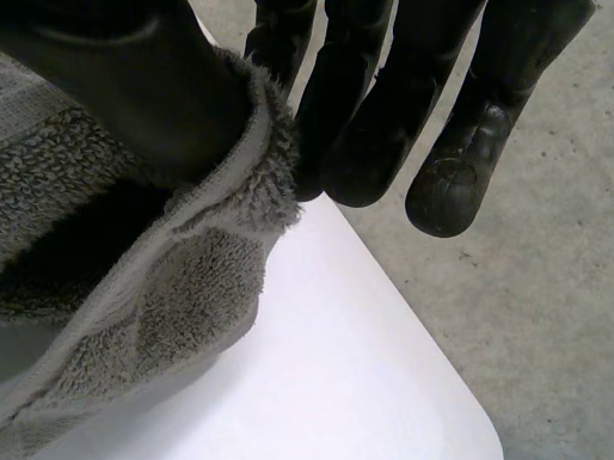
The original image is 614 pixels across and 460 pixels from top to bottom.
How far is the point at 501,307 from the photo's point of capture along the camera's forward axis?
2.141 ft

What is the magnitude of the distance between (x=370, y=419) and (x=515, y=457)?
0.424 metres

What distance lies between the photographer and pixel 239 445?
0.804ft

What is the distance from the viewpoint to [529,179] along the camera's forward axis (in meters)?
0.619

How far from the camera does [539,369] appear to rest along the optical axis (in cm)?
64.8

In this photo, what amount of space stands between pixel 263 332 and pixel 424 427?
0.229 m

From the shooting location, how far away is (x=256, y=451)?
0.826ft

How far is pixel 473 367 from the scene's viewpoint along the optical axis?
676 millimetres

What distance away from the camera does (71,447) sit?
0.589 feet

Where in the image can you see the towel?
(96, 265)

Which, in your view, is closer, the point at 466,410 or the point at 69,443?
the point at 69,443

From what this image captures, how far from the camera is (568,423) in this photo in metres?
0.646

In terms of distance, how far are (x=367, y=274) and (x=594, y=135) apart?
331 millimetres

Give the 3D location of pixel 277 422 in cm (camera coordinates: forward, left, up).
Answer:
(27.9, 1.8, -11.5)

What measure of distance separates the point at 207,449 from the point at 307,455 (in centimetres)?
8.2

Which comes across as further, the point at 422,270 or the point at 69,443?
the point at 422,270

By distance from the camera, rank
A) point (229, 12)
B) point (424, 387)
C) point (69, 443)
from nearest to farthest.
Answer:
point (69, 443) < point (424, 387) < point (229, 12)

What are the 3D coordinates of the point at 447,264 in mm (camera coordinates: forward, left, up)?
(667, -197, -49)
